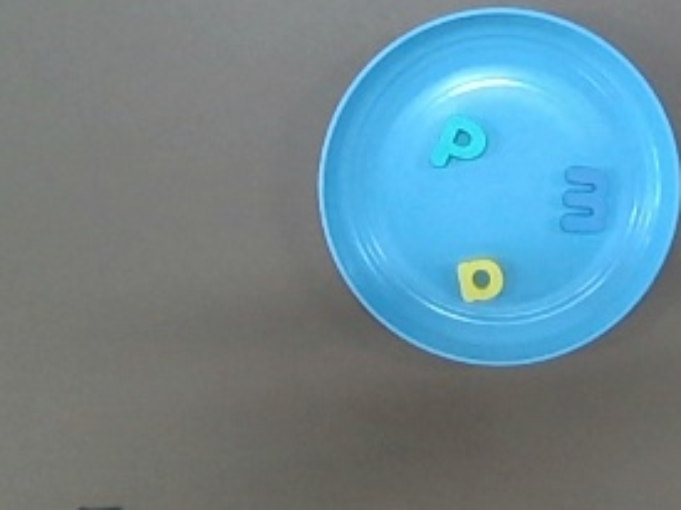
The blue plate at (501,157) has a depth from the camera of 21 inches.
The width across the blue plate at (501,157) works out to 8 inches.
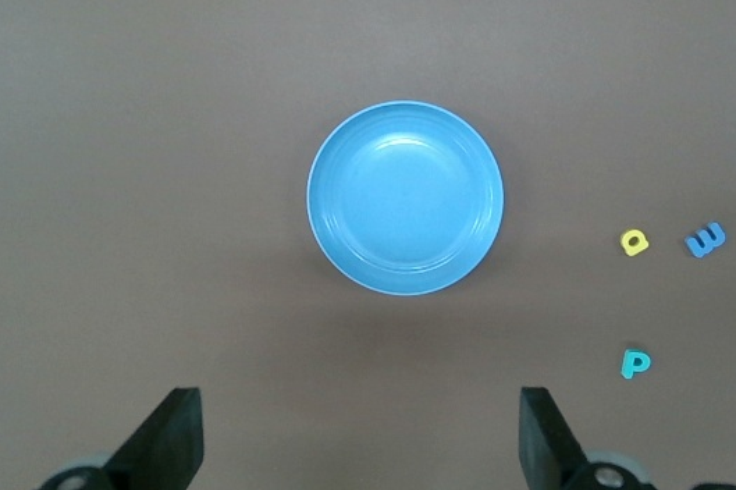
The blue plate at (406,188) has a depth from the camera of 22 inches.
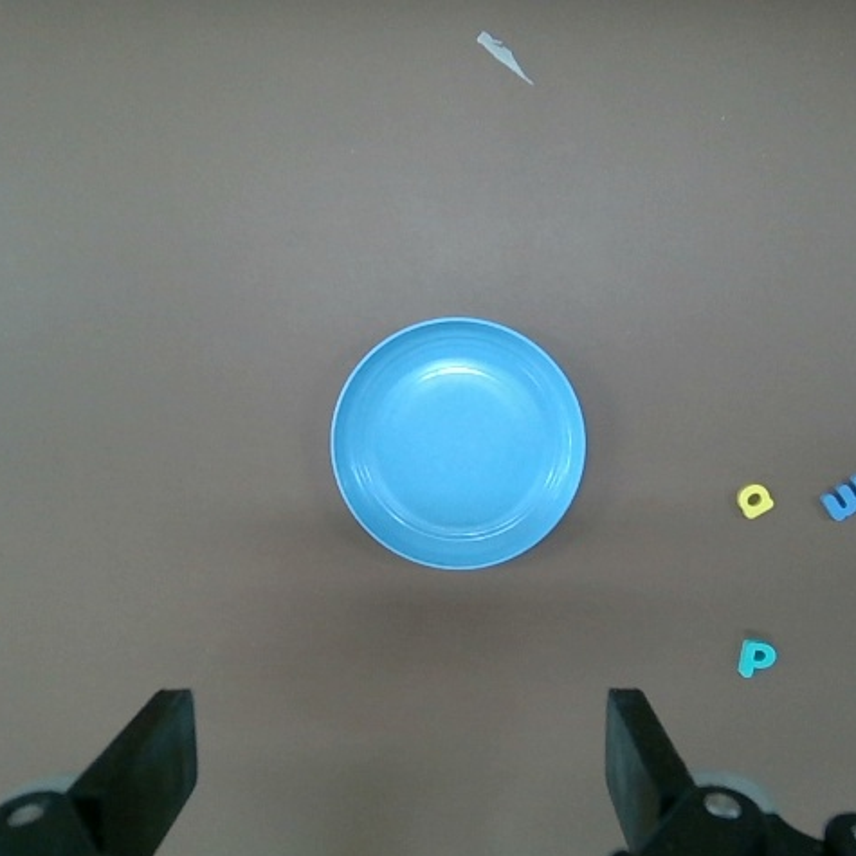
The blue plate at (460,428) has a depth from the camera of 22 inches.
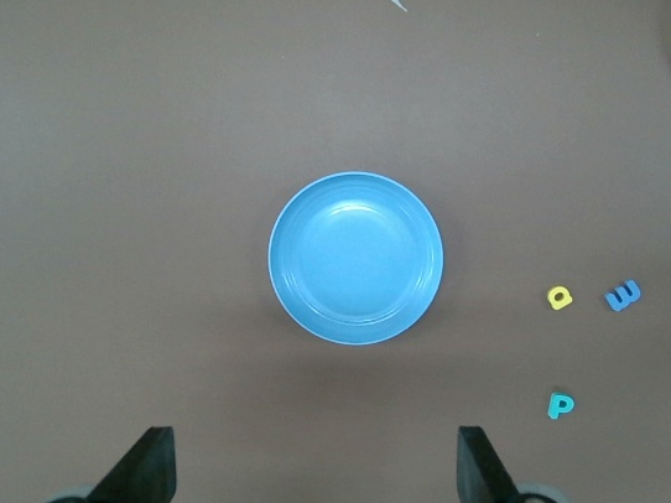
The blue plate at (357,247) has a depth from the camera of 22 inches.
